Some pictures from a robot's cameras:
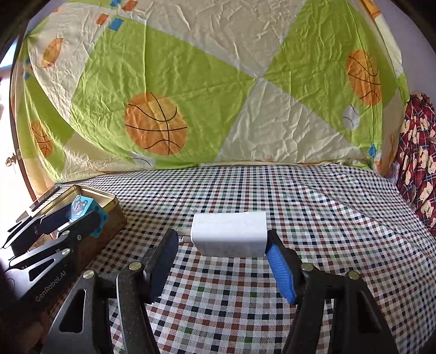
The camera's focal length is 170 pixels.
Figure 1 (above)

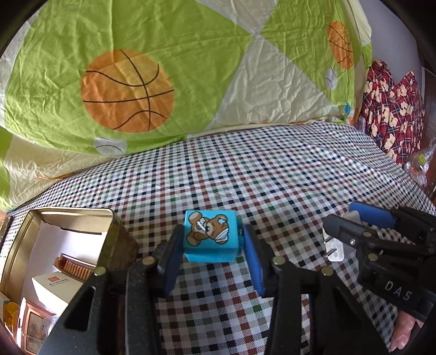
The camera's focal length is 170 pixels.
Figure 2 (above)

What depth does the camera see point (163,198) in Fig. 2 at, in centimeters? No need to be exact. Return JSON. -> {"estimate_cm": 21}
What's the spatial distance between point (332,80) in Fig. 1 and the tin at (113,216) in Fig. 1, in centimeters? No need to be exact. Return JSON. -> {"estimate_cm": 52}
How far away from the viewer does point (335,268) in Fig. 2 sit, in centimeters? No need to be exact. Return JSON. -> {"estimate_cm": 12}
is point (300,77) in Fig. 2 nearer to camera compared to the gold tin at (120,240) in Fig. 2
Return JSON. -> {"estimate": false}
